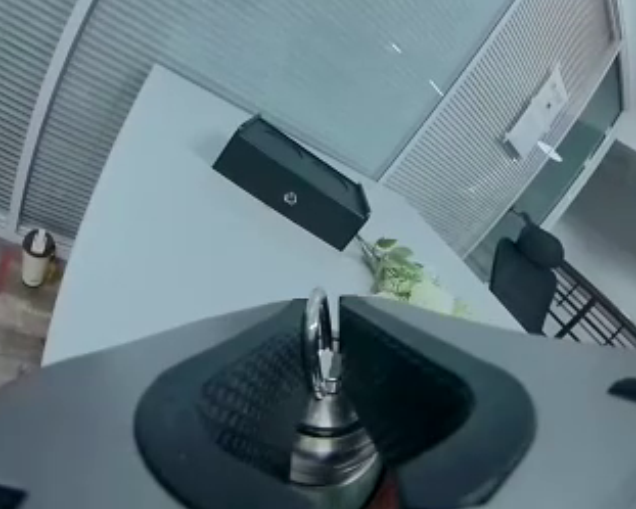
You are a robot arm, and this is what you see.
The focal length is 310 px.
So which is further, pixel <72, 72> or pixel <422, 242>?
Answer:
pixel <422, 242>
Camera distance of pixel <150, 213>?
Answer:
29.6 centimetres
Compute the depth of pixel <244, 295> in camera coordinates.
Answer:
31.0 centimetres
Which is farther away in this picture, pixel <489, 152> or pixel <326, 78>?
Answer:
pixel <489, 152>
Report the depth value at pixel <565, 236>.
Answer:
253.6 centimetres
